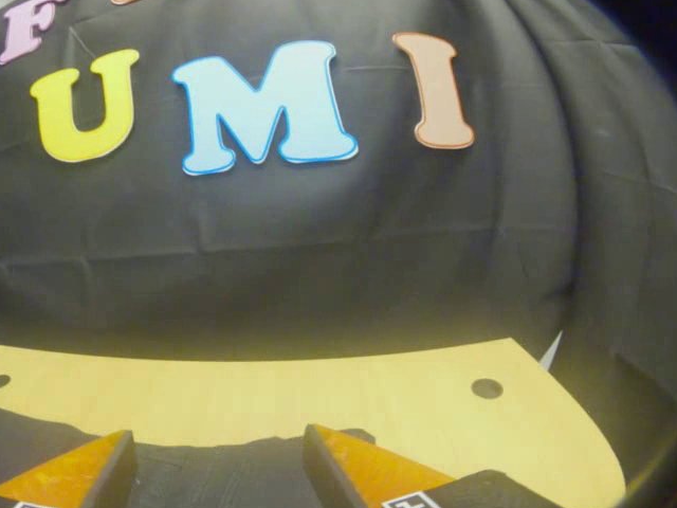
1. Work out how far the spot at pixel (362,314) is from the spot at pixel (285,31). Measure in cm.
roughly 84.2 centimeters
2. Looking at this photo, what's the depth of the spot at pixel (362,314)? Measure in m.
roughly 0.827 meters
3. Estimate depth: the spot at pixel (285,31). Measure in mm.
roughly 714 millimeters
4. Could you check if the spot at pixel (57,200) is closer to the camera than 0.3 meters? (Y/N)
N
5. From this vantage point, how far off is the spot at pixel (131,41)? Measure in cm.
roughly 70.8 centimeters
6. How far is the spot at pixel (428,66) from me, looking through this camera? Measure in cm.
roughly 72.4 centimeters
